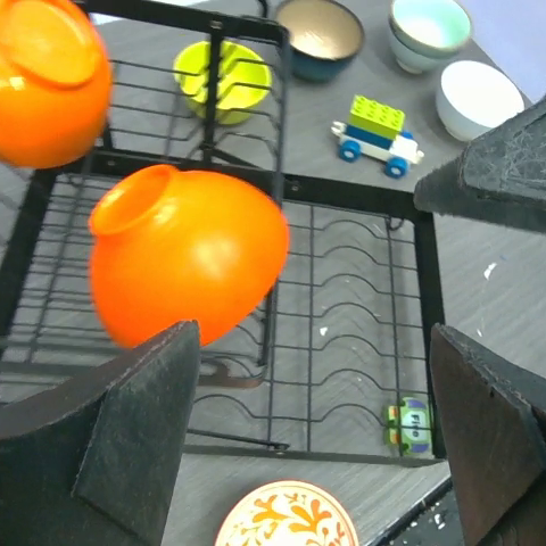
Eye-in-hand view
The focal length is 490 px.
Q1. Please estimate the fingertips' distance from the unloaded orange bowl at (1, 65). I need it in centimeters. Reply in plain English.
A1. The straight-line distance between the gripper tips and the unloaded orange bowl at (1, 65) is 23.5 centimeters.

